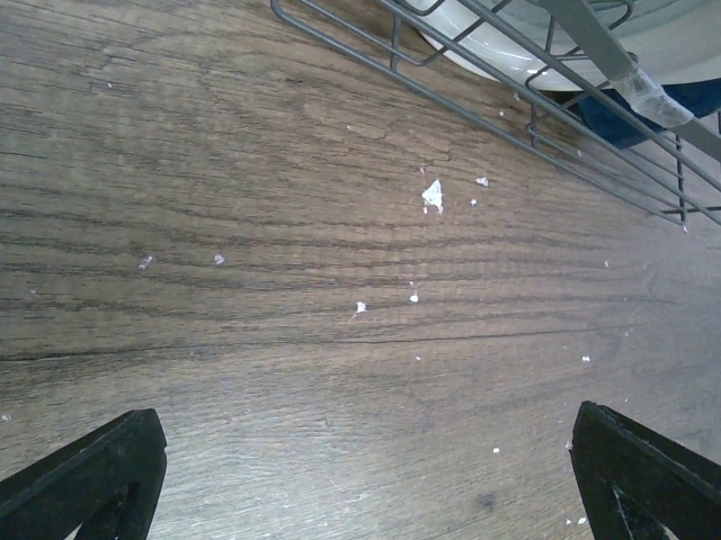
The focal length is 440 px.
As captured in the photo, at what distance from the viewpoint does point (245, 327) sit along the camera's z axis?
176 mm

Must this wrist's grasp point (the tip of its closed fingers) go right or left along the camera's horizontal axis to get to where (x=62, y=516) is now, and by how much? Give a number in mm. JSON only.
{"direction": "left", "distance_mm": 46}

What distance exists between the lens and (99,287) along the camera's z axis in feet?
0.49

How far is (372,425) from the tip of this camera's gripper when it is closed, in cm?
11.5

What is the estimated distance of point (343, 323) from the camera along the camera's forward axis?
20.1 cm

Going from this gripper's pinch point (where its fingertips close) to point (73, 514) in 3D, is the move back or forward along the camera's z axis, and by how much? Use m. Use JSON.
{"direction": "back", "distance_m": 0.028}

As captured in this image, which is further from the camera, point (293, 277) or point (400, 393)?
point (400, 393)

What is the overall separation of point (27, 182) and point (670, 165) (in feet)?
1.62

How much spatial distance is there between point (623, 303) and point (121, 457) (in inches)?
14.20

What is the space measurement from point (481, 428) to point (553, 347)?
82 millimetres

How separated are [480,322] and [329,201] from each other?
11.2 cm

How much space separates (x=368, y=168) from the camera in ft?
0.72

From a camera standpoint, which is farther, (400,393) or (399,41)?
(399,41)

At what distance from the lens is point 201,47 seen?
17.8 cm

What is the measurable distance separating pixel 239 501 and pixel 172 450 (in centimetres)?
3.3

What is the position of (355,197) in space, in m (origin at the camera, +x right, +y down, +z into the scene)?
(-0.005, -0.037, 0.212)

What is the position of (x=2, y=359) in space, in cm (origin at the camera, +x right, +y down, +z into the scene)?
(-11.1, 2.6, 13.3)

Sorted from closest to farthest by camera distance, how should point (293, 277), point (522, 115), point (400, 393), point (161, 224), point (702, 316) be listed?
point (161, 224)
point (293, 277)
point (400, 393)
point (522, 115)
point (702, 316)

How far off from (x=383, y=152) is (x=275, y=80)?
2.46 inches

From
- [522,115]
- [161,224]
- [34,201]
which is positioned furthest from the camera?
[522,115]

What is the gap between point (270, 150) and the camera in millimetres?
190

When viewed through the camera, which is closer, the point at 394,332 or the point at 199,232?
the point at 199,232

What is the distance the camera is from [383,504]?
8.00 inches

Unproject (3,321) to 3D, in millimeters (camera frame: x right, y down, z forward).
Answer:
(-111, 15, 134)

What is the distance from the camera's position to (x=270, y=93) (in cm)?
19.3

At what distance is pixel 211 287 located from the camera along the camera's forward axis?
171mm

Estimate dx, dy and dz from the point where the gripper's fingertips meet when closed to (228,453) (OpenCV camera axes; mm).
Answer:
(-53, 34, 72)
